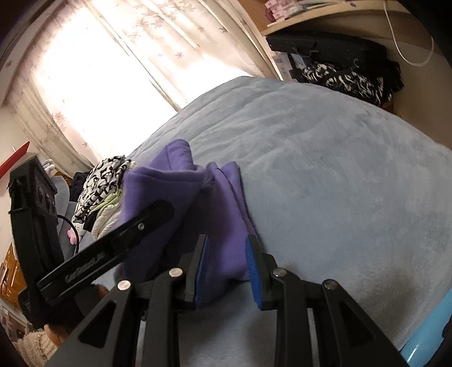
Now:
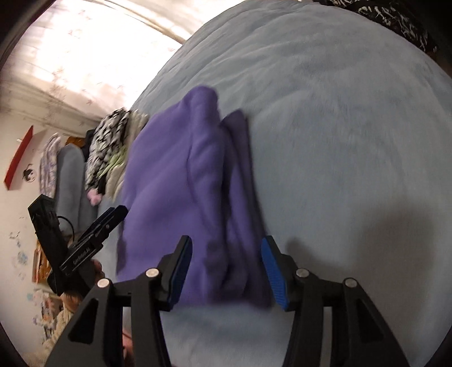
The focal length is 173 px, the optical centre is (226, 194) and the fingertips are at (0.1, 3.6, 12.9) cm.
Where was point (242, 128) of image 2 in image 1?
[235, 172]
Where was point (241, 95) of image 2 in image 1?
[234, 154]
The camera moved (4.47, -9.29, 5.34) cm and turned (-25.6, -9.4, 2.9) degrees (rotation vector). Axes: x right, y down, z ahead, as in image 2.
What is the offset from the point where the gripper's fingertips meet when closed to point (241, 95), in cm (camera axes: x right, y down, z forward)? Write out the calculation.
Match in image 1: (234, 154)
Lens distortion: too large to triangulate
Depth by eye ≈ 25.8 cm
Right of the camera ≈ 2.5 cm
Down from the camera ≈ -16.7 cm
Offset = (right, down, depth) - fingertips = (2.5, -16.7, 25.8) - (0.1, 3.6, 12.9) = (2.4, -20.3, 12.9) cm
If I closed now, would that point be between the fingertips? no
